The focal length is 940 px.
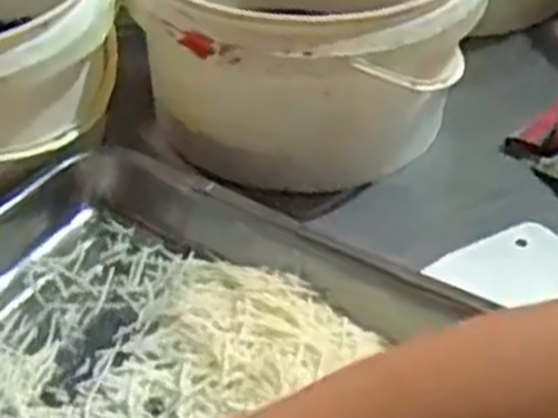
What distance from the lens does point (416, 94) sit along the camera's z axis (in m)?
0.587

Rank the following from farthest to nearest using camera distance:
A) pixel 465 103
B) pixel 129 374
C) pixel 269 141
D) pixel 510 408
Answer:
pixel 465 103, pixel 269 141, pixel 129 374, pixel 510 408

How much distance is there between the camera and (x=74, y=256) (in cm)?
57.9

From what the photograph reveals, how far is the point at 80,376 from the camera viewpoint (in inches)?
20.11

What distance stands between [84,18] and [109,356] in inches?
8.24

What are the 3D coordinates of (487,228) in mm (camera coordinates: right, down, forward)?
(130, 12, 605)

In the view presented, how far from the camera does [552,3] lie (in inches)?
31.85

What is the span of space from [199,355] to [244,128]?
168 millimetres

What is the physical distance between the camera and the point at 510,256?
59.4 centimetres

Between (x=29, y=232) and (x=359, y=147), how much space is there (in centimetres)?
22.3

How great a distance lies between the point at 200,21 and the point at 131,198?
12.2cm

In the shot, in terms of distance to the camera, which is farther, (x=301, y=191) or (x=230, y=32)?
(x=301, y=191)

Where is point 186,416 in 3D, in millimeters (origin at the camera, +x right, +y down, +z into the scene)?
(-48, 107, 490)

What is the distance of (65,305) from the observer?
0.550 metres

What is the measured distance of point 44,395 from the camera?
1.634ft

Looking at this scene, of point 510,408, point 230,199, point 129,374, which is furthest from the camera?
point 230,199

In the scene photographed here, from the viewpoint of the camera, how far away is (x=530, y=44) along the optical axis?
785 mm

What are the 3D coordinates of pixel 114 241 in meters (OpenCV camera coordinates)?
(-0.104, 0.021, 0.590)

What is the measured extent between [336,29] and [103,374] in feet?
0.769

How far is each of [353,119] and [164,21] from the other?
0.135 metres

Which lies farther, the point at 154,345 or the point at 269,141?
the point at 269,141

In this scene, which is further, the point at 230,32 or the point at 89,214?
the point at 89,214

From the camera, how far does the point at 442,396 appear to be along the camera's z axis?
265 mm
